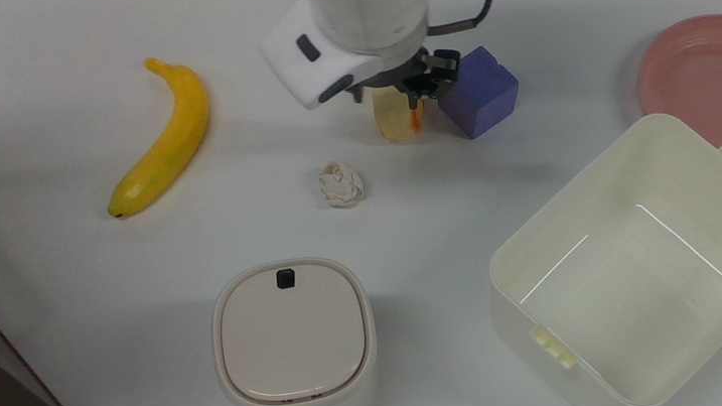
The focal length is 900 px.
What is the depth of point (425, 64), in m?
0.768
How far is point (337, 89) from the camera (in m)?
0.678
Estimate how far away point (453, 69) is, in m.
0.778
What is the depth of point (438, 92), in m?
0.817
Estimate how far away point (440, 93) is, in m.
0.817
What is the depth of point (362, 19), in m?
0.595
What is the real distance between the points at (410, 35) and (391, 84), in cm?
9.6
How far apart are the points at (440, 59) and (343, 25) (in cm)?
16.8
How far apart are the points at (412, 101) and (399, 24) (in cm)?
23.0
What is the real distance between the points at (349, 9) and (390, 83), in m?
0.163
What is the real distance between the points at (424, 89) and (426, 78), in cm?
1.0
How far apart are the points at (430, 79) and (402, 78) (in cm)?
8.9
